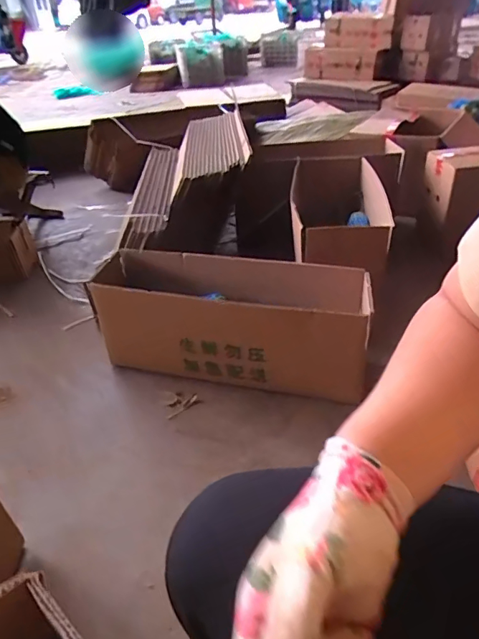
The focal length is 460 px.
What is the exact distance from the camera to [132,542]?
0.661 metres

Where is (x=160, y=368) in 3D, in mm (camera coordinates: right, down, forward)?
(-166, 103, 955)

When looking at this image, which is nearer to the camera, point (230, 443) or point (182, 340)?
point (230, 443)

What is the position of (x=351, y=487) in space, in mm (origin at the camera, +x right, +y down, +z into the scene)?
(61, 92, 250)

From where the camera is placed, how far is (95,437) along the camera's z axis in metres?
0.829

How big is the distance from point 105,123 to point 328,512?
165.9cm

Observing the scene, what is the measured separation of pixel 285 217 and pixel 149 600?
1.021 meters

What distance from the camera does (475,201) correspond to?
1130mm

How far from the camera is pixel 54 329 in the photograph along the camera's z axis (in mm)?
1096

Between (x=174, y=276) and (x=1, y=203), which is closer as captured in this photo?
(x=174, y=276)

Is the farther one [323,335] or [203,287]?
[203,287]

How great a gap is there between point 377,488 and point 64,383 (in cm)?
83.2

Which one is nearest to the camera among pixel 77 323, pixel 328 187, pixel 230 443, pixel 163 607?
pixel 163 607

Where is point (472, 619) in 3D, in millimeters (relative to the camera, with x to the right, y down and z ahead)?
(166, 214, 325)

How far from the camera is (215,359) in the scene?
0.882 metres

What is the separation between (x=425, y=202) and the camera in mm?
1344

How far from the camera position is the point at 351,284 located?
0.895 metres

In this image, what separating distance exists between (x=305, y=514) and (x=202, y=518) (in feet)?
0.477

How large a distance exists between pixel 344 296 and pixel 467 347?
0.593 m

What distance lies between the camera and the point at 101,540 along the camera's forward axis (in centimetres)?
67.0

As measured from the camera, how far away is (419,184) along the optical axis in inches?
53.15

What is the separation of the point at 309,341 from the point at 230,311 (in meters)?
0.155

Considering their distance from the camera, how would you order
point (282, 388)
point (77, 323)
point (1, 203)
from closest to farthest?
point (282, 388)
point (77, 323)
point (1, 203)
